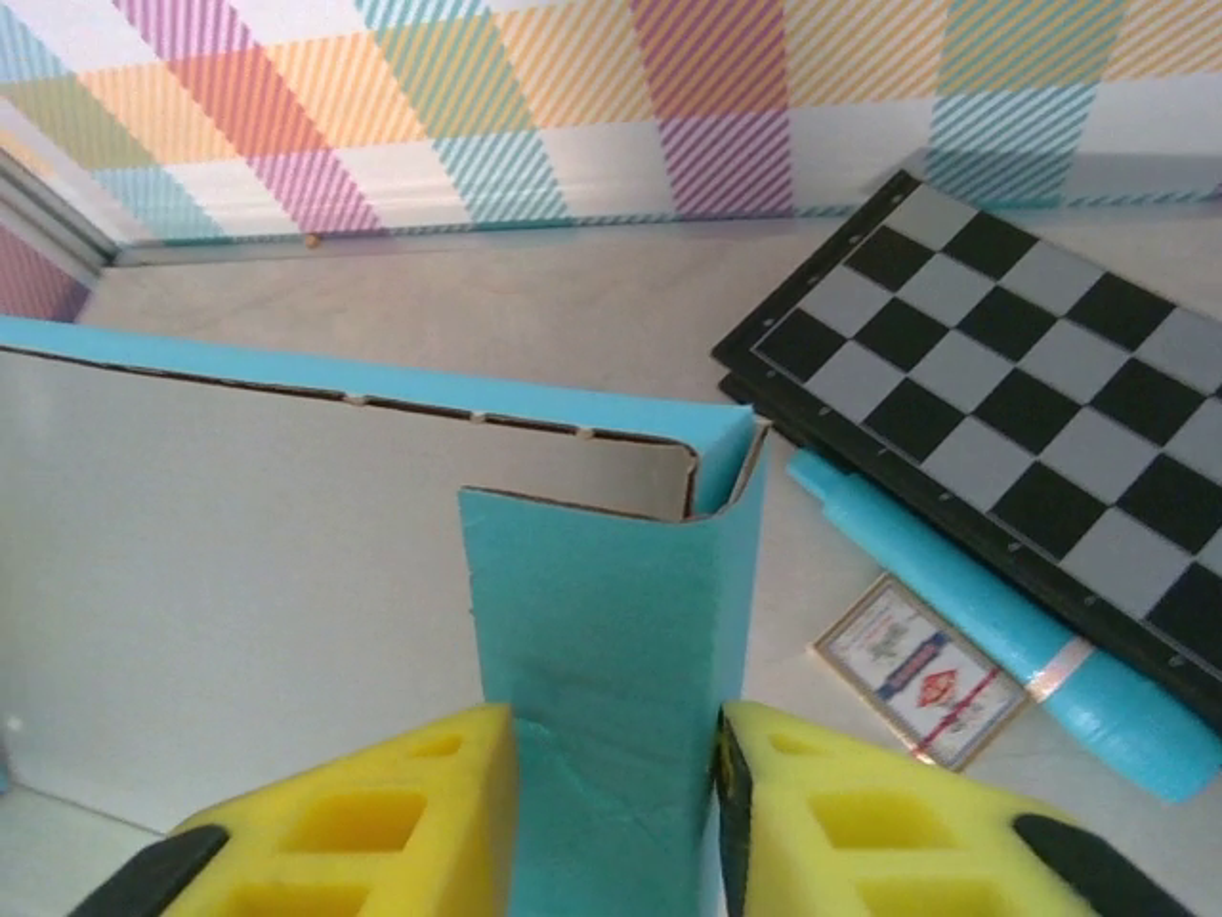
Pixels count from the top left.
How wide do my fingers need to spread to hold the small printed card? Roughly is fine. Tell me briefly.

To fit around the small printed card, the fingers should spread 55mm.

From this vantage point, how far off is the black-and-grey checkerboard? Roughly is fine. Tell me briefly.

The black-and-grey checkerboard appears at a camera distance of 398mm.

